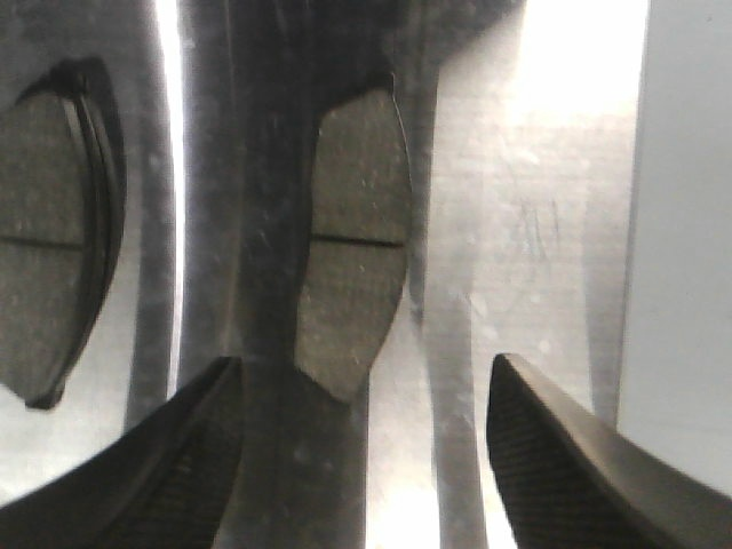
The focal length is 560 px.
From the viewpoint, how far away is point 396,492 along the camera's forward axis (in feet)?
0.68

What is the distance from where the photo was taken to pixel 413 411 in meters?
0.20

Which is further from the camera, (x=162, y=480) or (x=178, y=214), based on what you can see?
(x=178, y=214)

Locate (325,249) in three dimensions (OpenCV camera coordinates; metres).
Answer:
(-0.013, -0.002, 0.191)

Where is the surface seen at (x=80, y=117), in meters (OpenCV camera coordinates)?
(-0.094, -0.046, 0.187)

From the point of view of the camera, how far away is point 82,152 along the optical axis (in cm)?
18.6

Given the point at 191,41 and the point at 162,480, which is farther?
the point at 191,41

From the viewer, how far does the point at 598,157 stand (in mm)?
194

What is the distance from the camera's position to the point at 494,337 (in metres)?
0.20

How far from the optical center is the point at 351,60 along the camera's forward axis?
19.0 centimetres

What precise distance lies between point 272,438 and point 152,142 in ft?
0.37

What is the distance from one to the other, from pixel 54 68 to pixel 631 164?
0.652 feet

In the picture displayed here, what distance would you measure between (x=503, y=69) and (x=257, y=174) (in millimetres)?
91

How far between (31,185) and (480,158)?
0.494 feet

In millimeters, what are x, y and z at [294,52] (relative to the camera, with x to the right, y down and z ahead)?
(-24, -69, 190)

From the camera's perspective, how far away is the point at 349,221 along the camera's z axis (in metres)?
0.19

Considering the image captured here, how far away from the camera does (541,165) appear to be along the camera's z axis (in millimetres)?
195

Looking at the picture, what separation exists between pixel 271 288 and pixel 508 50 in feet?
0.38

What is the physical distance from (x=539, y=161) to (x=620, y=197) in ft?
0.10

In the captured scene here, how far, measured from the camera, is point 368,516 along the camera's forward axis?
21.0 cm

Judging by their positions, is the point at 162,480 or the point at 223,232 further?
the point at 223,232
